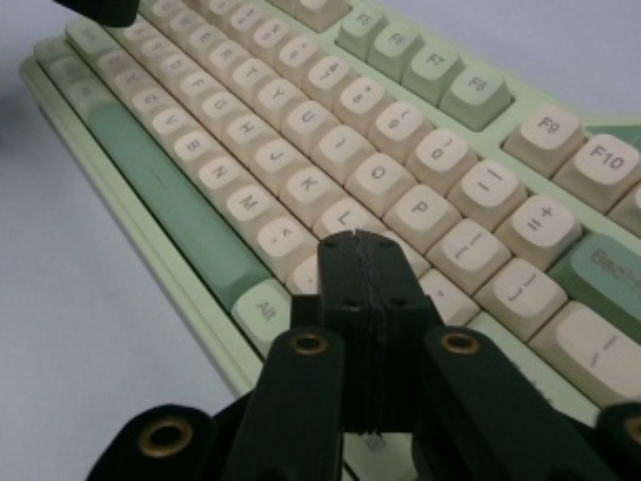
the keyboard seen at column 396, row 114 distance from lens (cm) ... 15.9
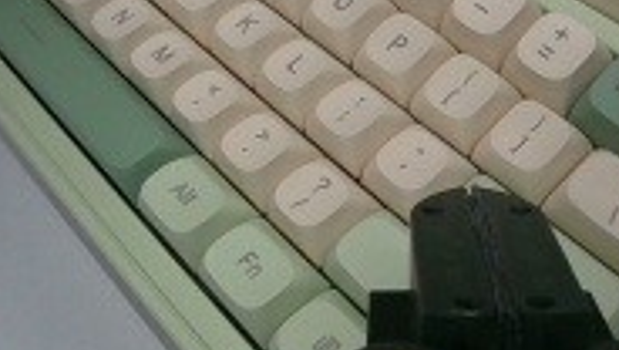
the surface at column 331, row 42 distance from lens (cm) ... 17.2
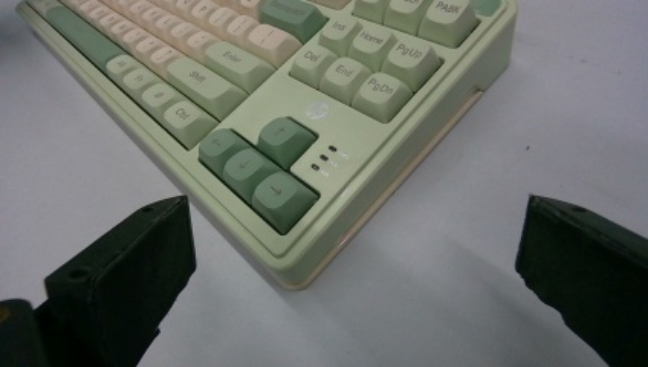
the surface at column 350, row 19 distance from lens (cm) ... 15.0
